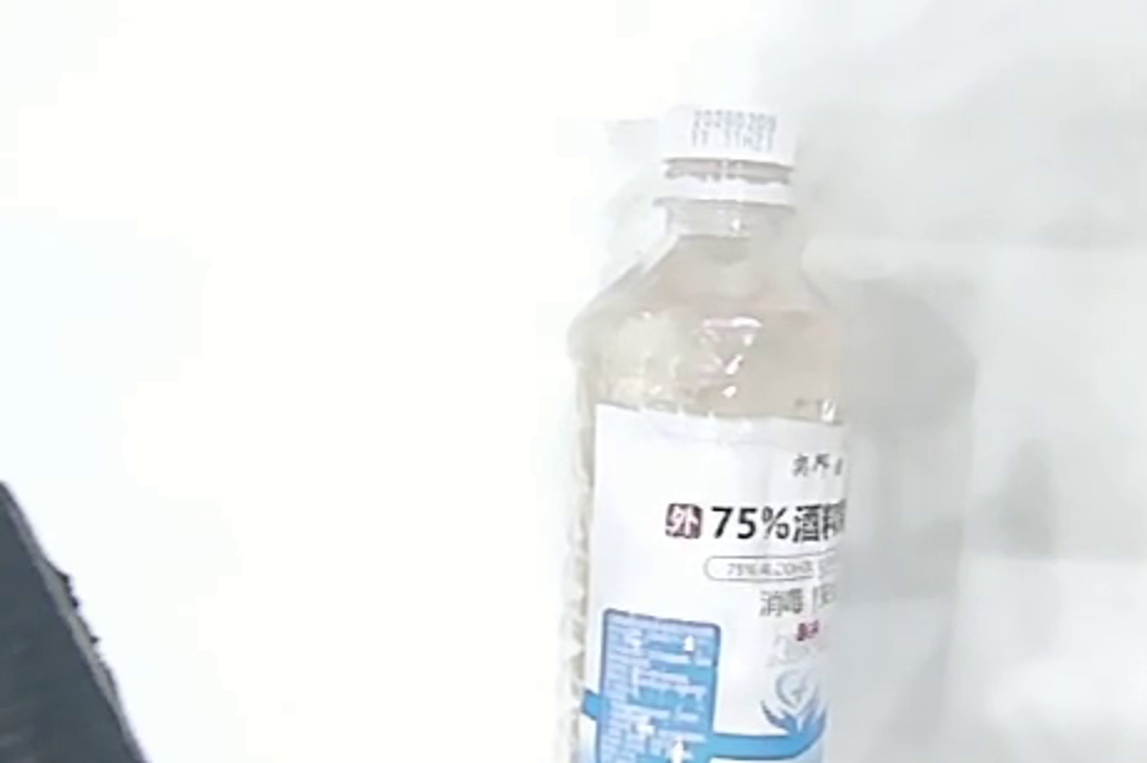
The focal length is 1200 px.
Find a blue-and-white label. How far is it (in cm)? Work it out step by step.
Pixel: (711, 539)
Endpoints: (586, 611), (823, 625)
Span in pixels = √((823 - 586)² + (625 - 611)²) = 237 px
Physical span ≈ 5.1 cm
Distance = focal length × physical span / span in pixels = 1200 × 5.1 / 237 = 25.8 cm
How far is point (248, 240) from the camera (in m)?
0.297
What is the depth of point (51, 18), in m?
0.283
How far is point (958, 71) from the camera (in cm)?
28.6
